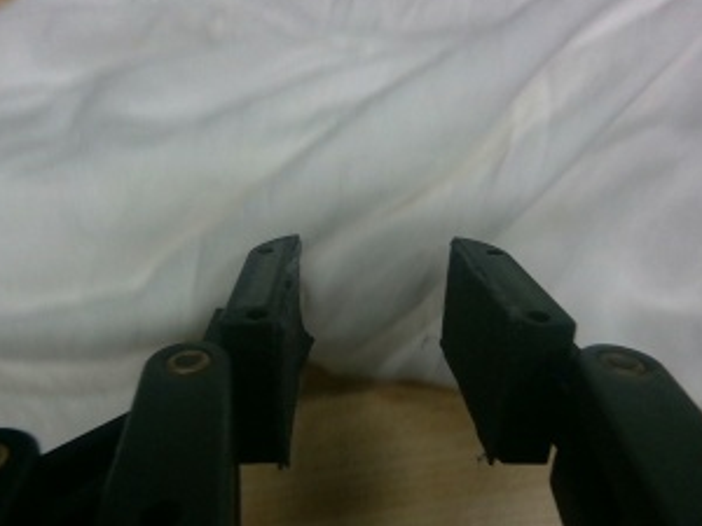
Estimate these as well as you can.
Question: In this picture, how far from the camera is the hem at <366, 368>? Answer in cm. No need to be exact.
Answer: ~15 cm

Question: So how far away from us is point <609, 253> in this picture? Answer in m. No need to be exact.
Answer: ~0.15 m

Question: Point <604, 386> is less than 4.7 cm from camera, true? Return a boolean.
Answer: False

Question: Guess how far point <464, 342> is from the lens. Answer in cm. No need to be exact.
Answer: ~10 cm

